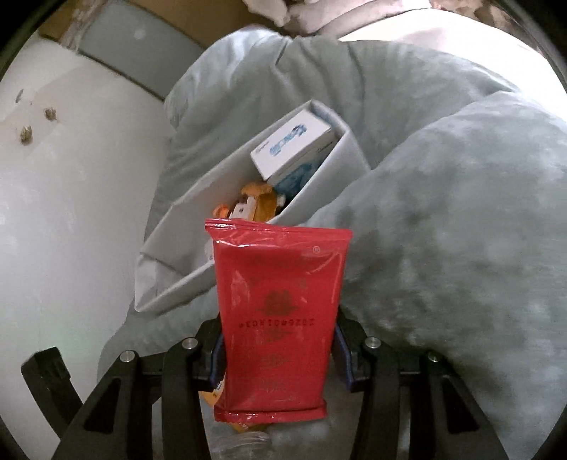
- distance camera to point (268, 355): 8.3 cm.
- camera depth of point (136, 132): 78.4 cm.
- point (243, 394) or point (119, 203) in front: Point (243, 394).
- camera-to-point (116, 141) distance: 66.6 cm.
- Distance (point (119, 203), point (335, 103)): 76.1 cm.
- depth to point (335, 103): 28.5 cm.
- dist point (243, 394) to point (116, 141): 106.8 cm.
- range to point (103, 240): 53.0 cm.
